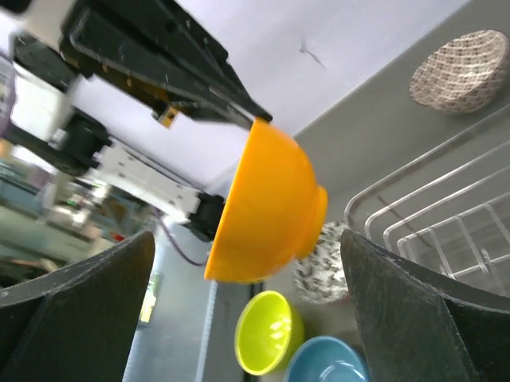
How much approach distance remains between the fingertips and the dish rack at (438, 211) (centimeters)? I'd say 15.0 centimeters.
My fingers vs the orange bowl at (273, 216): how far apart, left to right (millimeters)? It's 13 millimeters to the right.
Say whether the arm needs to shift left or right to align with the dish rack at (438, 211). Right!
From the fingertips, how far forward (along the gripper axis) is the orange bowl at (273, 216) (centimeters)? 1.4 centimeters along the approach axis.
